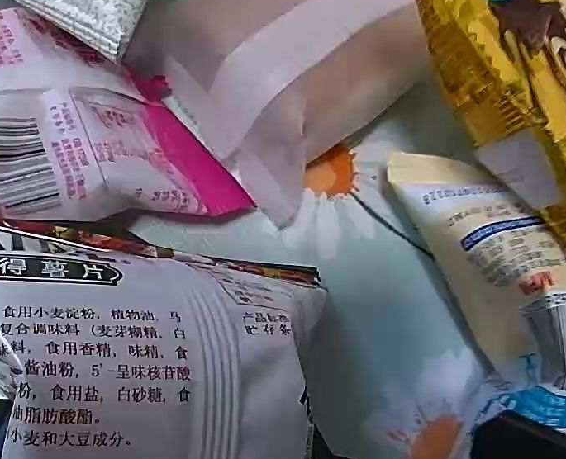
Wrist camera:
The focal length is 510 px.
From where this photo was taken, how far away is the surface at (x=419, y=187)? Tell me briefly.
Looks like 157 millimetres.
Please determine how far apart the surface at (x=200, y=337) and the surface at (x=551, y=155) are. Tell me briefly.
approx 99 millimetres
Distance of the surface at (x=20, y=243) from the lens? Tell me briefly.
Estimated at 86 millimetres.
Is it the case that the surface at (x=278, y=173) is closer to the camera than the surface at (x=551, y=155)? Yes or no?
No
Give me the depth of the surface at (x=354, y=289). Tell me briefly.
The surface at (x=354, y=289) sits about 170 millimetres away.
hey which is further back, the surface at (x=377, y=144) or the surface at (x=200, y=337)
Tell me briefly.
I think the surface at (x=377, y=144).
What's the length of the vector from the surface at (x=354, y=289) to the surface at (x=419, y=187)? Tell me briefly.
~40 millimetres
